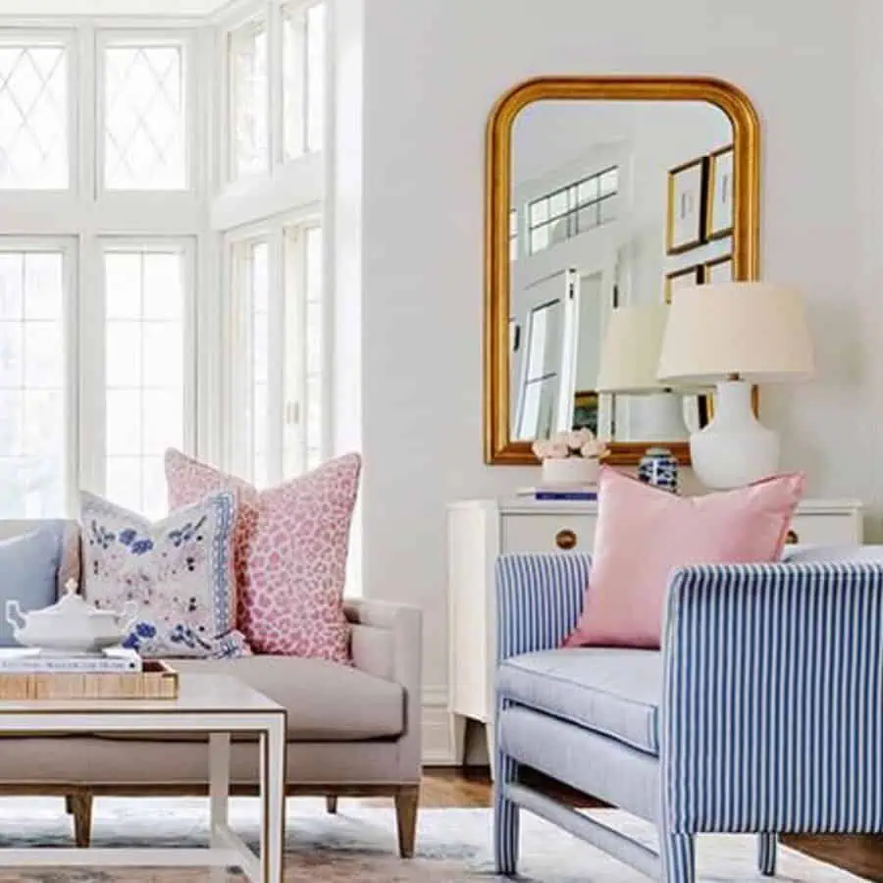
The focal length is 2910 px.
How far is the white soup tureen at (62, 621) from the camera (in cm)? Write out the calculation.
Edges: (5, 614), (136, 614)
True size ≈ 24.1 cm
Size in the image = 136 - 5 = 131 px
Distance from the camera = focal length × true size / size in the image = 2910 × 24.1 / 131 = 535.4 cm
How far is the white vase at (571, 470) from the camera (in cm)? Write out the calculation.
Edges: (541, 471), (600, 473)
True size ≈ 17.0 cm
Size in the image = √((600 - 541)² + (473 - 471)²) = 59 px
Distance from the camera = focal length × true size / size in the image = 2910 × 17.0 / 59 = 838.5 cm
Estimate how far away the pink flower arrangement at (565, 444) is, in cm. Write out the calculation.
Edges: (531, 446), (609, 443)
True size ≈ 22.7 cm
Size in the image = √((609 - 531)² + (446 - 443)²) = 78 px
Distance from the camera = focal length × true size / size in the image = 2910 × 22.7 / 78 = 846.9 cm
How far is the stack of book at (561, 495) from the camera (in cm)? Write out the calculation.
Edges: (516, 493), (597, 494)
True size ≈ 22.9 cm
Size in the image = √((597 - 516)² + (494 - 493)²) = 81 px
Distance from the camera = focal length × true size / size in the image = 2910 × 22.9 / 81 = 822.7 cm
